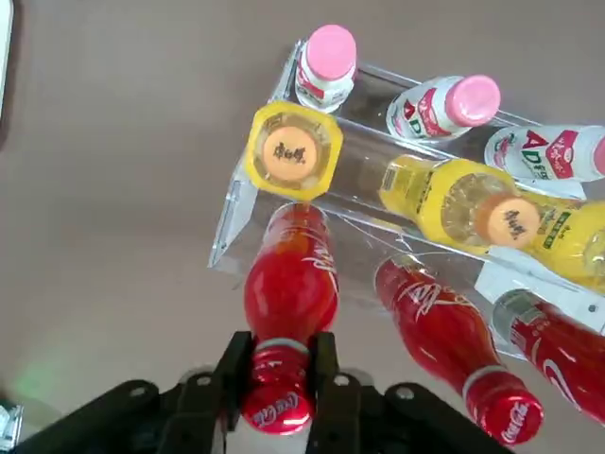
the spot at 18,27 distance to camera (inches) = 18.3
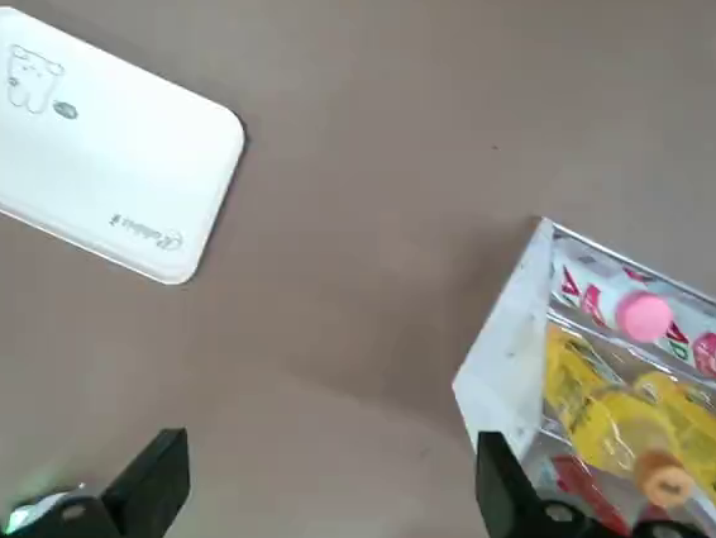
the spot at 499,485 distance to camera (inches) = 4.3
